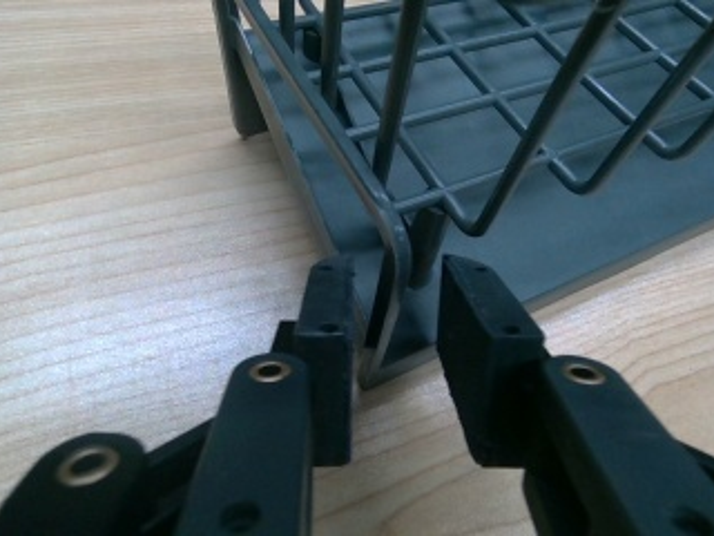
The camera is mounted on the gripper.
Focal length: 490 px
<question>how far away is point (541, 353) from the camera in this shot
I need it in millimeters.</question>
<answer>72 mm.</answer>
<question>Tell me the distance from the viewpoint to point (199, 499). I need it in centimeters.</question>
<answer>4.8 cm.</answer>
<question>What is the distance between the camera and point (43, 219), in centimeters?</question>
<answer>13.6 cm.</answer>
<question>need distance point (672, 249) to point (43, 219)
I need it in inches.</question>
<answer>7.6 in.</answer>
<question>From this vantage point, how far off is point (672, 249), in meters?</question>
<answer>0.156 m.</answer>
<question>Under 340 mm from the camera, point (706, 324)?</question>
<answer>Yes.</answer>
